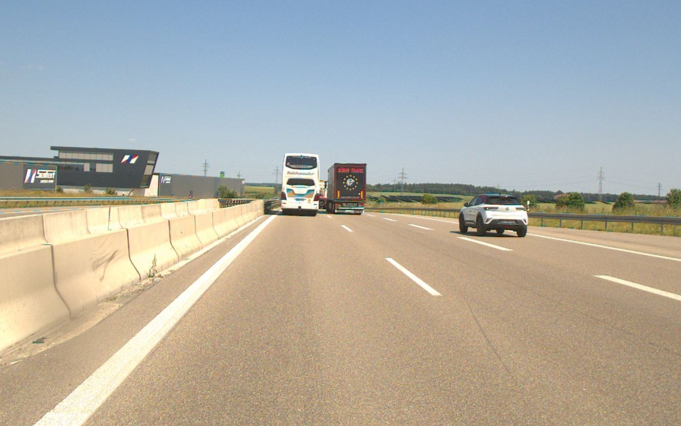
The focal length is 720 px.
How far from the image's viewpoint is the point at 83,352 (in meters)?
6.75

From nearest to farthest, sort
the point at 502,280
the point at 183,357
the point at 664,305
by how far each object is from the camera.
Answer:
the point at 183,357
the point at 664,305
the point at 502,280

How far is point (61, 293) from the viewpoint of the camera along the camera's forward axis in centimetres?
832

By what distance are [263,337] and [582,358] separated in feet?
10.5

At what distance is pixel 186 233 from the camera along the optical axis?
56.1ft

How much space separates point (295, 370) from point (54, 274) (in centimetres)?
358

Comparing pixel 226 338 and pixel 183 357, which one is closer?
pixel 183 357

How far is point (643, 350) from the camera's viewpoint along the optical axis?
285 inches

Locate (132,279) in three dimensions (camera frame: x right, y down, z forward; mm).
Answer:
(-3246, 987, 11149)

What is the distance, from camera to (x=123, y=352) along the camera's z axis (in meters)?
6.77

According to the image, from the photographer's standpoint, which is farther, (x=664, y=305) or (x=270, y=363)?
(x=664, y=305)

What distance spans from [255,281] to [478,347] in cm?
560

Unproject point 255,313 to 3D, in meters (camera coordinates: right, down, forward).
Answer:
(-1.07, 1.20, 9.07)

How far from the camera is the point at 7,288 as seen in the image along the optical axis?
6.93 metres

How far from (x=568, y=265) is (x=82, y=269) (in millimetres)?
10693

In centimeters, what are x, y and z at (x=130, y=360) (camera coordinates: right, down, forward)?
(-188, 126, 644)

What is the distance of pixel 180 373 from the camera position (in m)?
6.00

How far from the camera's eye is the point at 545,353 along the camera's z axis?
23.3 feet

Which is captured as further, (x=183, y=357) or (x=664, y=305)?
(x=664, y=305)

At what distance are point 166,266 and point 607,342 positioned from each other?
866 cm

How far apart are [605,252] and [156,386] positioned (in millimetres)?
16995

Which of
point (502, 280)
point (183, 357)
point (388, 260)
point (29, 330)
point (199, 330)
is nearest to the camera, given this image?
point (183, 357)

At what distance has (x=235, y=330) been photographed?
787 centimetres
